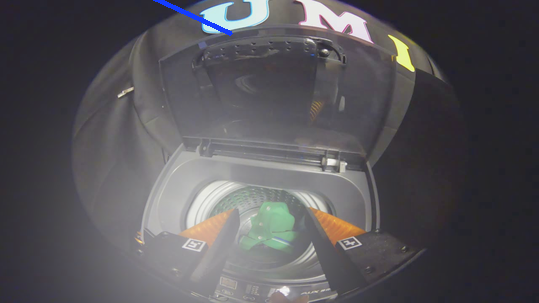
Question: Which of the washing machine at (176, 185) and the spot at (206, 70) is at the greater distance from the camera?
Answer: the washing machine at (176, 185)

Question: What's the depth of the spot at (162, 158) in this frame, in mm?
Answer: 750 millimetres

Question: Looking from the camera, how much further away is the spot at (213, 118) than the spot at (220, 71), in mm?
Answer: 65 millimetres

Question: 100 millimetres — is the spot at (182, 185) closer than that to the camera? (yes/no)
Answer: no

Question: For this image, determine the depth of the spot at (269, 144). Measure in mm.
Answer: 224 millimetres

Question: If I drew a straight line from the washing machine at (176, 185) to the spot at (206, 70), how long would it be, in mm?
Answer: 228 millimetres

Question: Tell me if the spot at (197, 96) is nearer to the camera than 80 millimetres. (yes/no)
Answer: no

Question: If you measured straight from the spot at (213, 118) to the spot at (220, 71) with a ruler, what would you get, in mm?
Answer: 93 millimetres

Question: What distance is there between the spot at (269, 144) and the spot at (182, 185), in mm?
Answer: 189 millimetres

